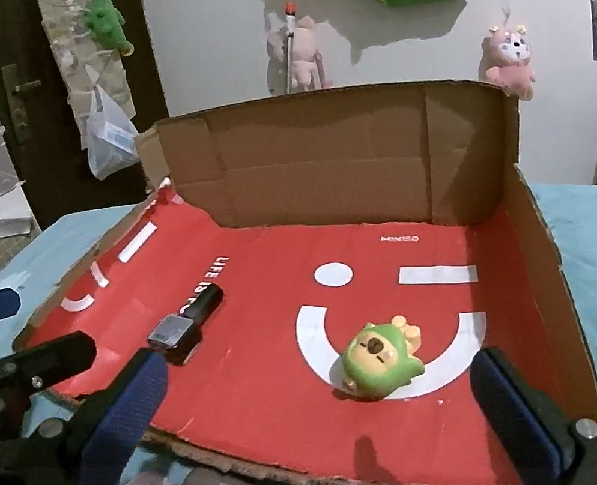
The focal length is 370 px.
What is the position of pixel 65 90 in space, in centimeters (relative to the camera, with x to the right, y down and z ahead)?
(-81.1, -52.0, 100.6)

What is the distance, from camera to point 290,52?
3.728ft

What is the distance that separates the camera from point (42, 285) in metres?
0.406

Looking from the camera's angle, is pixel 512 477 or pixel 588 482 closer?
pixel 588 482

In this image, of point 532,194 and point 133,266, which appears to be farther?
point 133,266

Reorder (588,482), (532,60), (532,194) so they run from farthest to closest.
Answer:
(532,60), (532,194), (588,482)

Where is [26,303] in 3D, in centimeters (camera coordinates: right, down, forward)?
(-35.5, 7.7, 37.8)

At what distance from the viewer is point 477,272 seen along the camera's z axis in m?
0.274

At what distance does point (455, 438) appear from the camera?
0.167m

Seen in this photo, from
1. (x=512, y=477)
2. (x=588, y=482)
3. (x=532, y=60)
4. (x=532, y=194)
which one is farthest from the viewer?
(x=532, y=60)

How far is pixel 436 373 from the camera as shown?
0.680 feet

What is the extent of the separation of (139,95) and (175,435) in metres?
1.494

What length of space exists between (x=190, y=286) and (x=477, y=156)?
28.9 centimetres

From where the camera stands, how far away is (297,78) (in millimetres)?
1183

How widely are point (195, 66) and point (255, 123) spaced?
50.80 inches

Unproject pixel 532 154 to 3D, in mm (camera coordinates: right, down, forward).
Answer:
(868, -332, 1146)

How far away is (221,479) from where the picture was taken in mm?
155

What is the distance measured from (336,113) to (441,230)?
0.146 meters

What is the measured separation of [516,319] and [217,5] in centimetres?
147.5

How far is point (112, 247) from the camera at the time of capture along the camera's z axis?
0.321 meters

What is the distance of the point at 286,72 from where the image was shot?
120.7 centimetres

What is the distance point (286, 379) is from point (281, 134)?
0.724 feet
